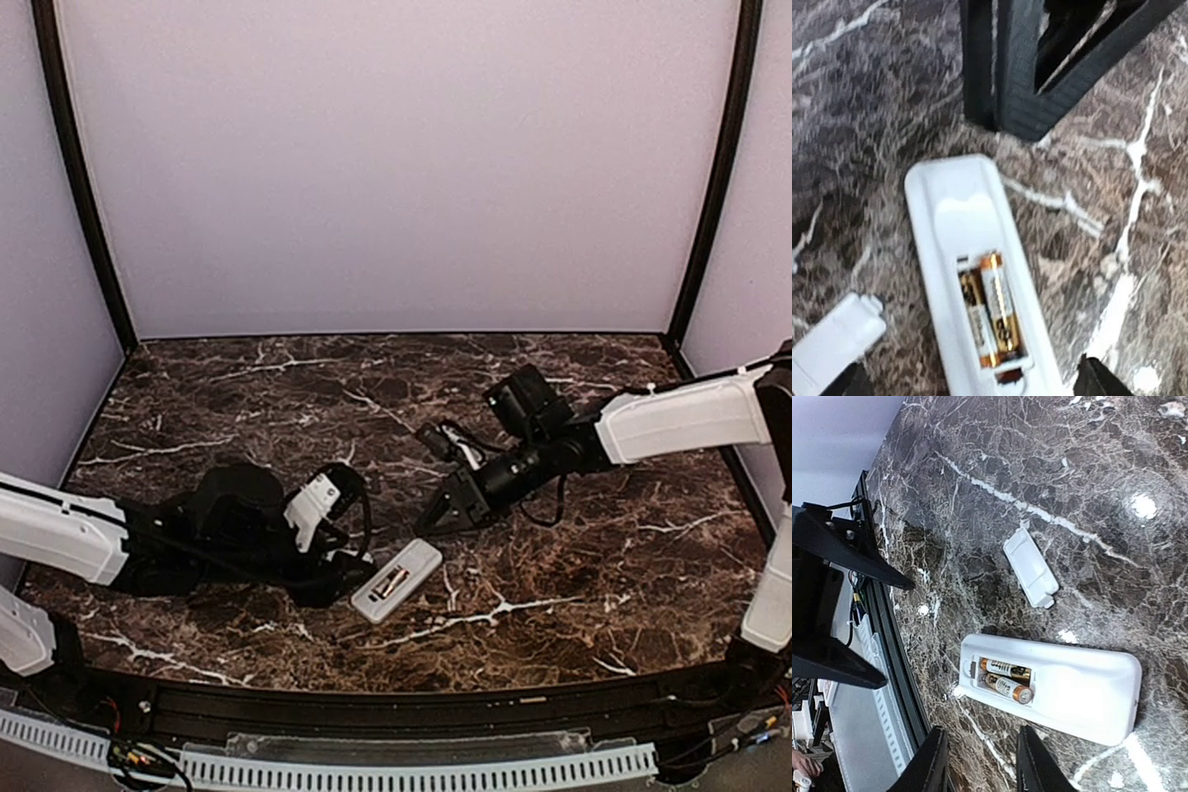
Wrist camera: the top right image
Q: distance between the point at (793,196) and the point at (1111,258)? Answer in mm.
177 millimeters
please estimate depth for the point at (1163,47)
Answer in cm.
I'd estimate 30.9 centimeters.
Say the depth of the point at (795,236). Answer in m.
It's about 0.184 meters away.
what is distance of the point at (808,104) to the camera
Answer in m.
That's 0.220 meters.
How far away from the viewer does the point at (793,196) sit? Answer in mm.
It's 193 millimeters away.
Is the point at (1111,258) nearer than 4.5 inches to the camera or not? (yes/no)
no
